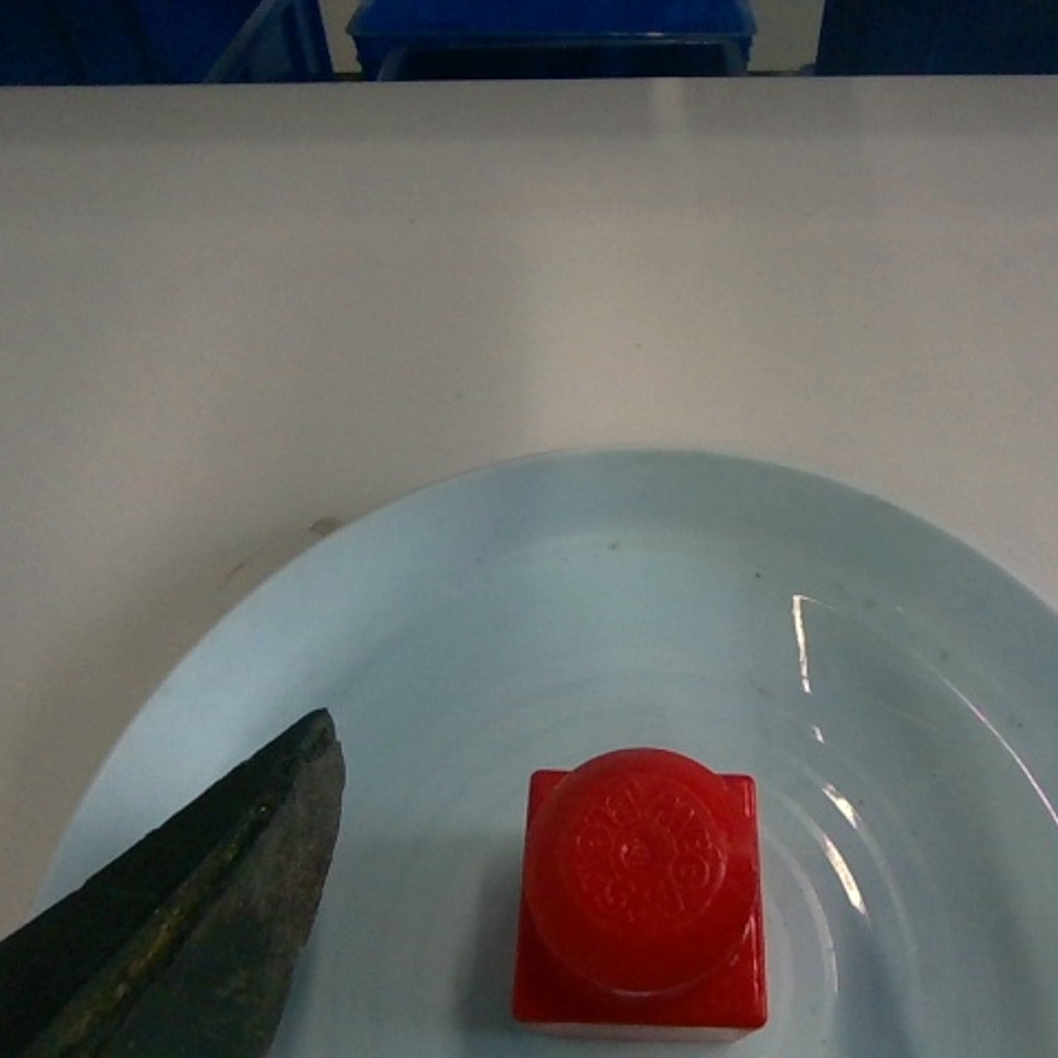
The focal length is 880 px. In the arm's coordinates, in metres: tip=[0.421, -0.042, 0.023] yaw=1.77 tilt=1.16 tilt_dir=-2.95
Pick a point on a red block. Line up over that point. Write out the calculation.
Red block: at (640, 895)
Spot straight below the gripper: (710, 752)
Gap right in the picture ≈ -0.008 m
Gap up in the picture ≈ -0.016 m
Picture right, in the arm's axes = (cos(yaw), sin(yaw)) = (cos(1.77), sin(1.77)) = (-0.198, 0.980)
Picture up, in the arm's axes = (-sin(yaw), cos(yaw)) = (-0.980, -0.198)
Move = gap right · picture right + gap up · picture up = -0.008 · (-0.198, 0.980) + (-0.016) · (-0.980, -0.198) = (0.017, -0.005) m
Goal = tip + move = (0.421, -0.042) + (0.017, -0.005) = (0.438, -0.047) m
Distance to move = √(0.017² + (-0.005)²) = 0.018 m
Lined up to begin with (within 0.02 m)? 0.018 < 0.02, so yes
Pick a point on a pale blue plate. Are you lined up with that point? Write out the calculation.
Pale blue plate: at (569, 598)
Spot straight below the gripper: (710, 752)
Gap right in the picture ≈ -0.022 m
Gap up in the picture ≈ 0.053 m
Picture right, in the arm's axes = (cos(yaw), sin(yaw)) = (cos(1.77), sin(1.77)) = (-0.198, 0.980)
Picture up, in the arm's axes = (-sin(yaw), cos(yaw)) = (-0.980, -0.198)
Move = gap right · picture right + gap up · picture up = -0.022 · (-0.198, 0.980) + 0.053 · (-0.980, -0.198) = (-0.048, -0.032) m
Goal = tip + move = (0.421, -0.042) + (-0.048, -0.032) = (0.373, -0.074) m
Distance to move = √((-0.048)² + (-0.032)²) = 0.058 m
Lined up (within 0.02 m)? 0.058 ≥ 0.02, so no
